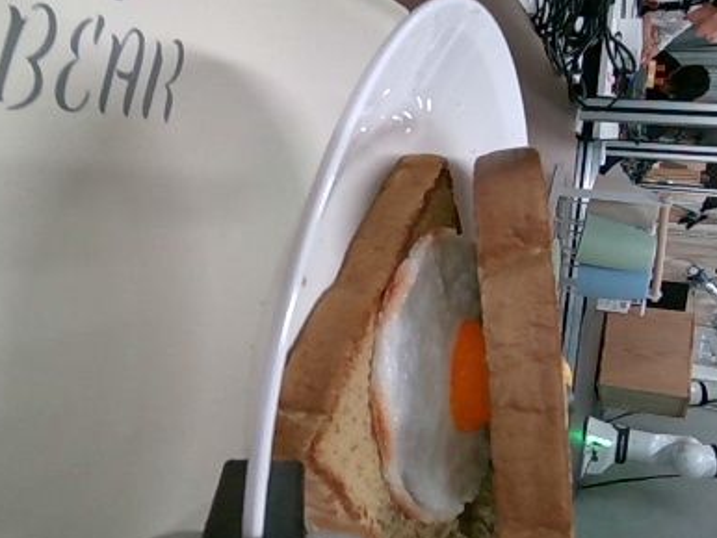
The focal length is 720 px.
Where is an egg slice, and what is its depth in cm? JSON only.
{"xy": [431, 407], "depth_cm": 20.1}
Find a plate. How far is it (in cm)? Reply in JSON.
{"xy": [439, 88], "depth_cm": 22.3}
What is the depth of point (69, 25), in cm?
22.0
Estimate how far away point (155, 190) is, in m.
0.263
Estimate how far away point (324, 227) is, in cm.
19.7
